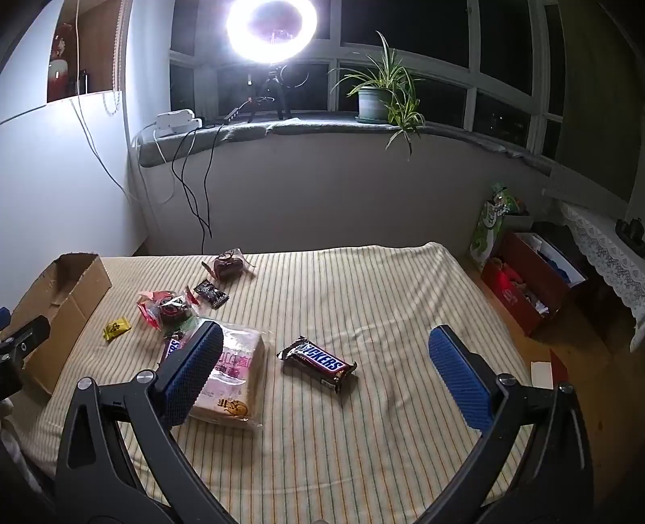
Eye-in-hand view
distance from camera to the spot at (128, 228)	60 centimetres.
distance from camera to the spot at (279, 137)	59 centimetres.
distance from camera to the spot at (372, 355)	25 centimetres.
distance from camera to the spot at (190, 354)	8 centimetres.
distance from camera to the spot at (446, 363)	9 centimetres.
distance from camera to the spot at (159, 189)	63 centimetres.
